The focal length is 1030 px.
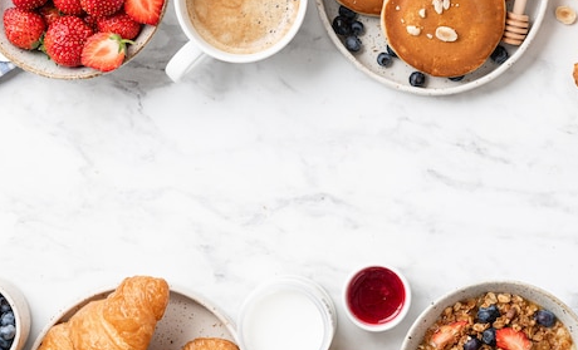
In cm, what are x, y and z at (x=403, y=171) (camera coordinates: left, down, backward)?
(-28, -1, -252)

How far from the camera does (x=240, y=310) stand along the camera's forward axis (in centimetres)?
245

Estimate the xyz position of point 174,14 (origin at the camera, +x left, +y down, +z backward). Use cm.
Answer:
(28, -40, -253)

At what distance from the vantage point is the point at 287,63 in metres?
2.53

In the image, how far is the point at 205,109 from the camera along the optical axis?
100 inches

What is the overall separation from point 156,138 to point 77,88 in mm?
234

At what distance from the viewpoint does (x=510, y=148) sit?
250 centimetres

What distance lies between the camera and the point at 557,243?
2.49 meters

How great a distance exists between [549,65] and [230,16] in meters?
0.78

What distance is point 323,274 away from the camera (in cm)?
253

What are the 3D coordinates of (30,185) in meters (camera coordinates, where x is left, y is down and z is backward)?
(0.65, 0.03, -2.59)

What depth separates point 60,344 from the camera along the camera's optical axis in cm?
240

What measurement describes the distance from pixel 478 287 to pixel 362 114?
515 millimetres

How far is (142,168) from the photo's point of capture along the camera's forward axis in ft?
8.41

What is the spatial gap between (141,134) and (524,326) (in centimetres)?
104

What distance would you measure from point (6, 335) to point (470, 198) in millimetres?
1159

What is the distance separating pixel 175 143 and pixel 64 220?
34 cm

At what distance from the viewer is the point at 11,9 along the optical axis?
2.41m
